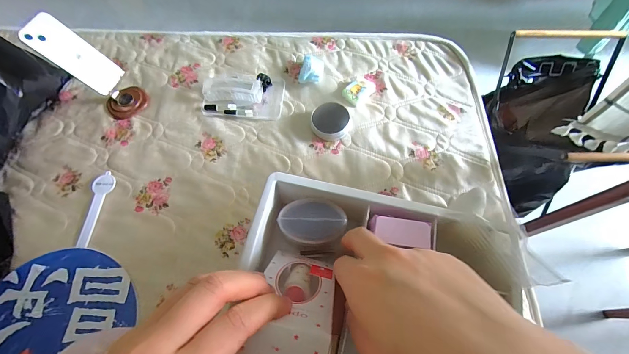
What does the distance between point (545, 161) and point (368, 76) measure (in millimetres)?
415

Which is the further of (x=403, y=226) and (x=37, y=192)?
(x=37, y=192)

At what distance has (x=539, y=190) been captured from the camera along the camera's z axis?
72.0cm

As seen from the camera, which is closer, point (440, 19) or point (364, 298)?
point (364, 298)

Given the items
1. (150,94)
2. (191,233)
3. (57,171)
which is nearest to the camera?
(191,233)

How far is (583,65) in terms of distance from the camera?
2.169 ft

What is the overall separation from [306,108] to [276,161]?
0.152m

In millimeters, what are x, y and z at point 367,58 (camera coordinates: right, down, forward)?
(132, -293, 706)

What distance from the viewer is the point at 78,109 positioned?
65.7 cm

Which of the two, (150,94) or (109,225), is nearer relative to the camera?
(109,225)

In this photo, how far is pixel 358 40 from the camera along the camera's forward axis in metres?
0.726

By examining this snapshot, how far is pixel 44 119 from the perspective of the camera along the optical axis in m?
0.643

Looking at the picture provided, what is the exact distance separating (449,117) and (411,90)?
4.17 inches

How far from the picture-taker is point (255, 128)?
2.027ft

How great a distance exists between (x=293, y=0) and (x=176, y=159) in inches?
46.23

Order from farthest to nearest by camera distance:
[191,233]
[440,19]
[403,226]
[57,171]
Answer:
[440,19] > [57,171] > [191,233] > [403,226]

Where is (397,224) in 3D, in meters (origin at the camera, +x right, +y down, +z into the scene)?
(0.071, 0.041, 0.246)

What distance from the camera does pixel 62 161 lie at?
591 millimetres

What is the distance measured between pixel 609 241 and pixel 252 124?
1220mm

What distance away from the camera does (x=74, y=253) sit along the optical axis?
505mm

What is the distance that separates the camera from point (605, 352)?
0.789 m

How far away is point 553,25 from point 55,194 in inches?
83.70

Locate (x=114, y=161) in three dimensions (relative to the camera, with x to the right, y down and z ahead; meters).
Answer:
(-0.413, -0.031, 0.590)
